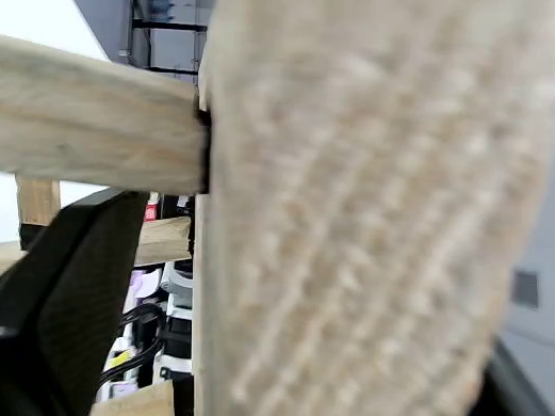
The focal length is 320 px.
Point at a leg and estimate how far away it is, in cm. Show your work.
Location: (45, 107)
Edge pixels: (36, 177), (54, 48)
Size in pixels = sqrt((54 - 36)^2 + (177 - 48)^2) = 130 px
Real size ≈ 2.0 cm
Depth = focal length * real size / size in pixels = 320 * 2.0 / 130 = 4.9 cm
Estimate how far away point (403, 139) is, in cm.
4.5
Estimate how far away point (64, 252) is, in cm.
6.1
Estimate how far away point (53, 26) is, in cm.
45.1
